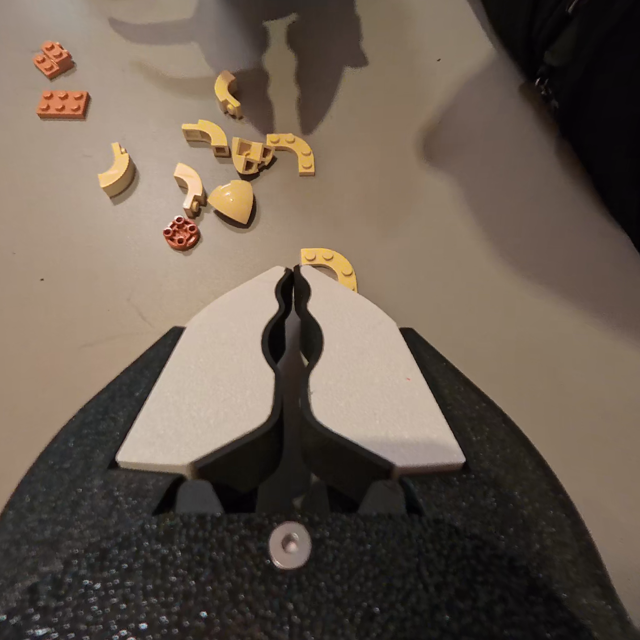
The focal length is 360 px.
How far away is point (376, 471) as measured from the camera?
66 millimetres

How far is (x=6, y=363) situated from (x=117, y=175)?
0.096 metres

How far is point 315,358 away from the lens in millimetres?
98

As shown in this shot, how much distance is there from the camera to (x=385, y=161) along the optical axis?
0.185 meters

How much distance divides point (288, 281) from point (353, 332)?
3.4cm

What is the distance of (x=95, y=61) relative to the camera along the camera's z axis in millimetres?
189

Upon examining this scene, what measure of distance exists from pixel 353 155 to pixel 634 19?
120mm

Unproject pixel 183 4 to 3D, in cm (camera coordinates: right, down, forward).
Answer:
(-8.5, -19.6, 20.6)

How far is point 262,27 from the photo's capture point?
20.5 centimetres

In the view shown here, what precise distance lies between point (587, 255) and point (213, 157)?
189 mm

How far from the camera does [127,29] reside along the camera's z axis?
19.8cm

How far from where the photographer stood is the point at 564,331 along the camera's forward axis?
16.6 cm

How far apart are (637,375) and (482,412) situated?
13.2 cm

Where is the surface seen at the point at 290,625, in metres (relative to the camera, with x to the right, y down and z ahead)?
(-0.004, 0.035, 0.044)

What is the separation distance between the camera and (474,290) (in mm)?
168

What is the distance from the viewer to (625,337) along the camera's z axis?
0.167 meters

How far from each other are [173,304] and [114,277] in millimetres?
31

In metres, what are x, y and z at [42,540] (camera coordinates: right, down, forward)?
(-0.041, 0.032, 0.052)
